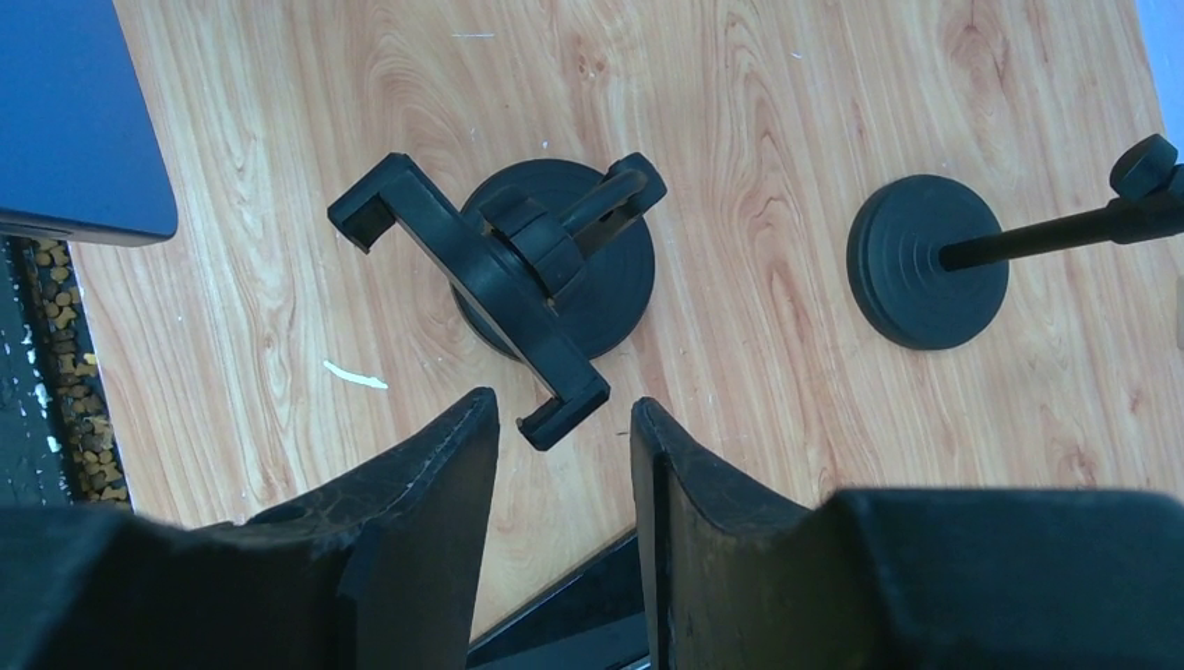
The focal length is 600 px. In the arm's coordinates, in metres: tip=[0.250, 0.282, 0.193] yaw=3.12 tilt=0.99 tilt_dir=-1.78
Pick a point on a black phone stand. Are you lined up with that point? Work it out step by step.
Black phone stand: pixel (482, 272)
Where the gripper would land if it went straight down: (562, 403)
Offset right in the picture: about -0.021 m
Offset up in the picture: about 0.030 m
Picture right, in the arm's axes = (cos(yaw), sin(yaw)) = (cos(3.12), sin(3.12)) = (-1.000, 0.022)
Picture up, in the arm's axes = (-sin(yaw), cos(yaw)) = (-0.022, -1.000)
Move = offset right * picture right + offset up * picture up = -0.021 * (-1.000, 0.022) + 0.030 * (-0.022, -1.000) = (0.020, -0.030) m
Target = tip + move = (0.250, 0.282) + (0.020, -0.030) = (0.270, 0.252) m
Length of the move = sqrt(0.020^2 + (-0.030)^2) = 0.036 m
Lined up (within 0.02 m)? 0.036 >= 0.02, so no
